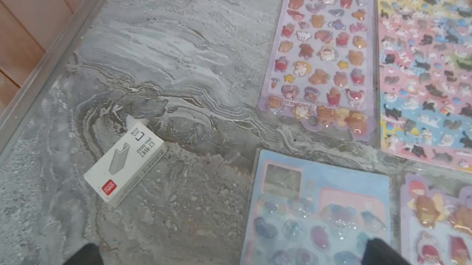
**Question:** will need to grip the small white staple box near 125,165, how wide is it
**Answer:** Around 3.3 centimeters

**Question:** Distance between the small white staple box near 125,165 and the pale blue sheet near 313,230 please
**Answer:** Around 14.1 centimeters

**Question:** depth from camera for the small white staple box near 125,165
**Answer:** Around 20.0 centimeters

